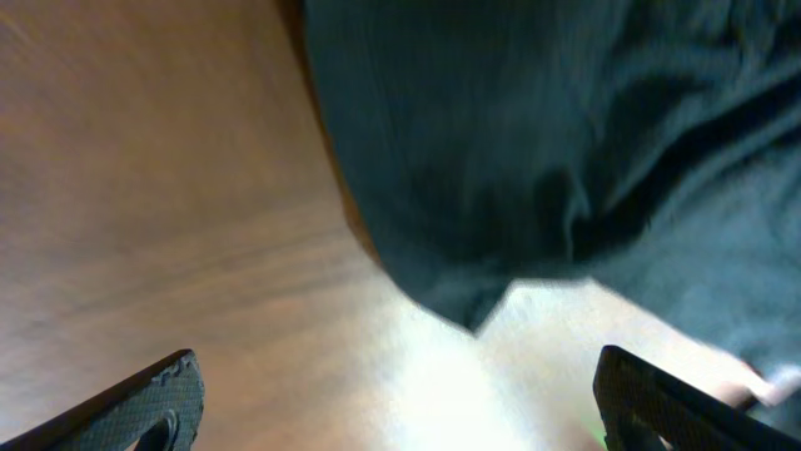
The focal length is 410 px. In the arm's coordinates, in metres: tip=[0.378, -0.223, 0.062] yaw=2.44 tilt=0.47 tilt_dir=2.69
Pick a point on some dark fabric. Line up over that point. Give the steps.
Dark fabric: pixel (566, 132)
Going straight down, the gripper lands at: (317, 257)
Gap right in the image ≈ 0.115 m
Gap up in the image ≈ 0.044 m
Image right, in the arm's axes = (cos(yaw), sin(yaw)) = (cos(2.44), sin(2.44)) = (-0.764, 0.645)
Image up, in the arm's axes = (-sin(yaw), cos(yaw)) = (-0.645, -0.764)
Move = gap right * image right + gap up * image up = 0.115 * (-0.764, 0.645) + 0.044 * (-0.645, -0.764) = (-0.116, 0.041) m
Goal = tip + move = (0.378, -0.223) + (-0.116, 0.041) = (0.262, -0.182) m
Length of the move = sqrt((-0.116)^2 + 0.041^2) = 0.123 m
Lined up before moving (within 0.02 m)? 0.123 >= 0.02, so no
